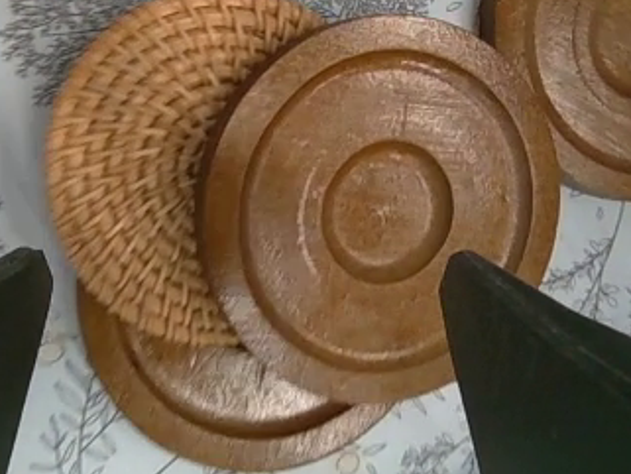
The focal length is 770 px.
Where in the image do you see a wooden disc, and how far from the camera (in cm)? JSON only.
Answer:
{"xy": [380, 207], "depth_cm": 22.1}

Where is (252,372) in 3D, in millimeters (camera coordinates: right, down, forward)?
(-19, 39, 227)

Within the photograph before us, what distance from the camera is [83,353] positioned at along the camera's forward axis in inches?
8.65

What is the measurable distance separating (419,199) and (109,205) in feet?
0.286

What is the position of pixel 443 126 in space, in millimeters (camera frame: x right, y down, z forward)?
(36, -31, 218)

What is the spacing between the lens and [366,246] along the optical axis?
0.727 ft

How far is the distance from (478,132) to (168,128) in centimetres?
8.9

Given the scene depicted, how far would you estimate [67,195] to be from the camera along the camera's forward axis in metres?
0.196

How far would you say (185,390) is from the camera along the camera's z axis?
22.0 cm

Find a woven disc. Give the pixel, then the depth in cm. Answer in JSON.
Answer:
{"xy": [144, 162], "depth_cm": 20.1}

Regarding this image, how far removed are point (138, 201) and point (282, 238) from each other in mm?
40

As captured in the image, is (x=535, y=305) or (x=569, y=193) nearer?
(x=535, y=305)

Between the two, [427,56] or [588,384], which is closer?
[588,384]

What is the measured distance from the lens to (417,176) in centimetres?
22.1

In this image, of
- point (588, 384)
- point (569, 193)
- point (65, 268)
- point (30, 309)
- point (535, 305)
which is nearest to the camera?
point (588, 384)

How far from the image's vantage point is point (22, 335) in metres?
0.132

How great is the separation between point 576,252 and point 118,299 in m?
0.156

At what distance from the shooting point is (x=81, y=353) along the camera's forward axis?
22.0 centimetres

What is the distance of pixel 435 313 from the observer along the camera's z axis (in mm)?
227
